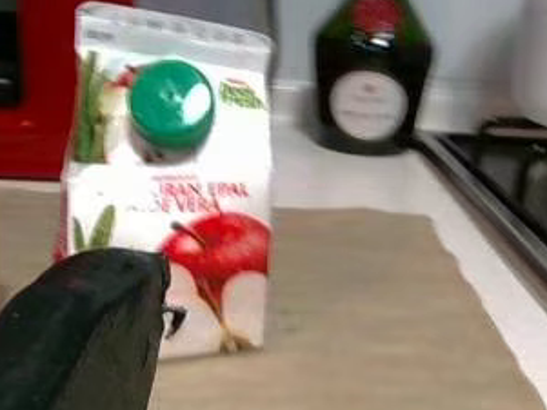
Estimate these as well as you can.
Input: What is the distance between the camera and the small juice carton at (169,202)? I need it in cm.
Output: The small juice carton at (169,202) sits 24.5 cm from the camera.
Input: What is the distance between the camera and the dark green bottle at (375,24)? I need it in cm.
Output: The dark green bottle at (375,24) sits 55.4 cm from the camera.
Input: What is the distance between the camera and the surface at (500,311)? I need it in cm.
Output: The surface at (500,311) sits 31.2 cm from the camera.
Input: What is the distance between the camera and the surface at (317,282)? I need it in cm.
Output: The surface at (317,282) sits 32.8 cm from the camera.
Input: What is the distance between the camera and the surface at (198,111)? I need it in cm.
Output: The surface at (198,111) sits 24.3 cm from the camera.
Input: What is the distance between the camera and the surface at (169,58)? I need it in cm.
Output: The surface at (169,58) sits 25.1 cm from the camera.
